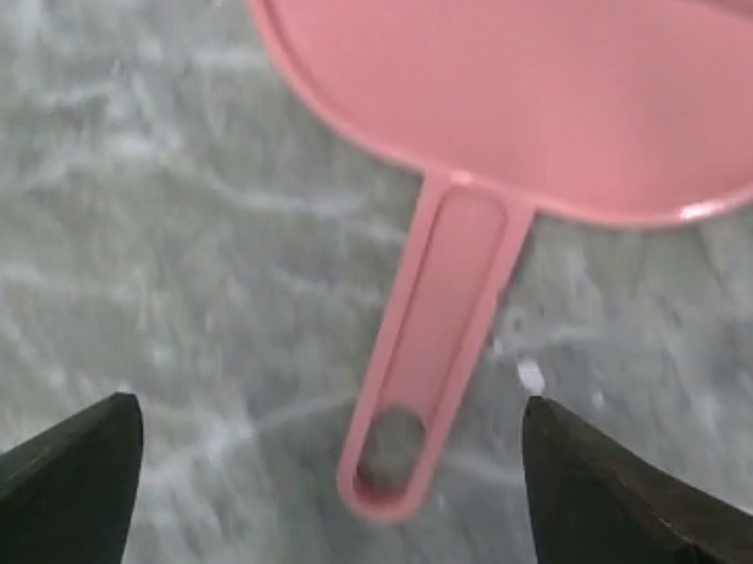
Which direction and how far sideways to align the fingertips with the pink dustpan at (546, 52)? Right 4.1 cm.
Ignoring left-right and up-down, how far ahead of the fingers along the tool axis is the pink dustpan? 5.6 cm.
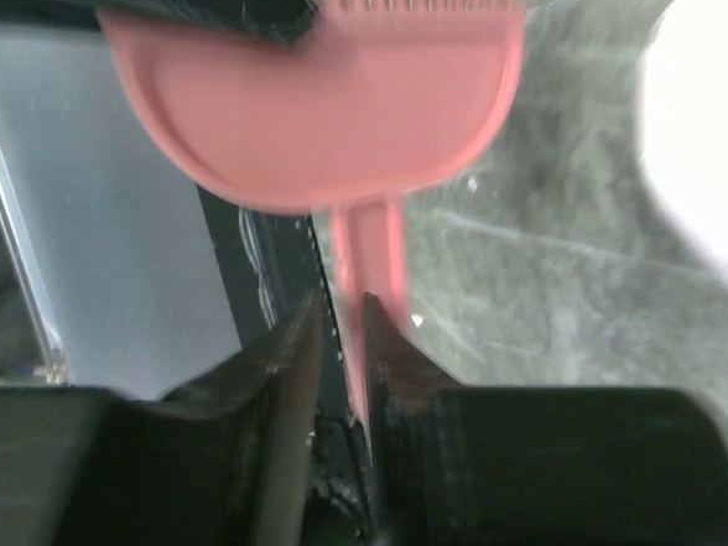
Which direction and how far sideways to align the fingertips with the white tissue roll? Right 10.7 cm.
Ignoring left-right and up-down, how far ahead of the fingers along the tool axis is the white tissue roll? 4.6 cm.
